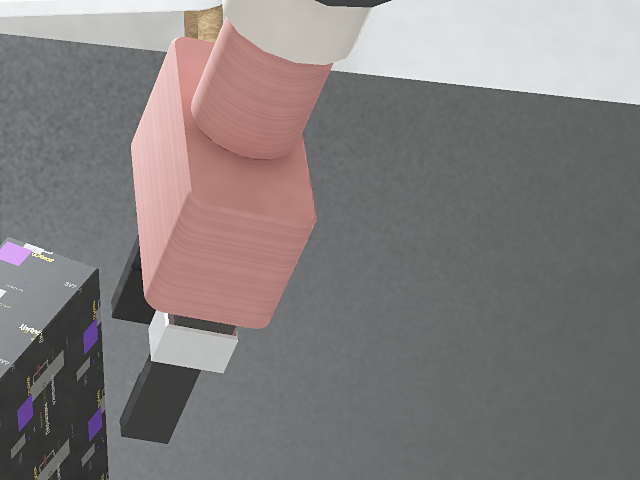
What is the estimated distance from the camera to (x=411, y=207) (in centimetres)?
168.0

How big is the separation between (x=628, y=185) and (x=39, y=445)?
57.0 centimetres

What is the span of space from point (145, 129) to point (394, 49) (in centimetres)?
239.4

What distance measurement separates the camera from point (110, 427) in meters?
1.511

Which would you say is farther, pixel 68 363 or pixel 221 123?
pixel 68 363

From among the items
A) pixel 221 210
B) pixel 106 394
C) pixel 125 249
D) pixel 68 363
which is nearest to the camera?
pixel 221 210

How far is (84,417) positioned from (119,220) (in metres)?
0.346

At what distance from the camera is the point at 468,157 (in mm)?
1724

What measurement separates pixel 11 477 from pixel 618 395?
44.4 cm

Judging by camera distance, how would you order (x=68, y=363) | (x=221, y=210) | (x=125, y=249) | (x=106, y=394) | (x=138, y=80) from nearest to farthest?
(x=221, y=210) < (x=68, y=363) < (x=106, y=394) < (x=125, y=249) < (x=138, y=80)

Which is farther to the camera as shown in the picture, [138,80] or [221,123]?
[138,80]

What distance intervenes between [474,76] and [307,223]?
242.4cm

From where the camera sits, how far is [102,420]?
135.9cm

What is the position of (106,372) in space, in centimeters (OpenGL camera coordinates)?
(-13.6, -8.4, -154.8)

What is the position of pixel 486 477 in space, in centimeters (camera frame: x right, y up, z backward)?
(10.2, -14.5, -148.5)

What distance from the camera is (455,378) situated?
1.551 metres

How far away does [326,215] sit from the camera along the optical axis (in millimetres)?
1672

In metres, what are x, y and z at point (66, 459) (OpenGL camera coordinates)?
(-0.138, -0.120, -1.330)

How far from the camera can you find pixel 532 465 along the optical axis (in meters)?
1.494

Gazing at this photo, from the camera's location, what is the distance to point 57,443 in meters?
1.312

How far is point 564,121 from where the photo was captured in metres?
1.758

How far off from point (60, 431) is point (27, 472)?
0.110 ft
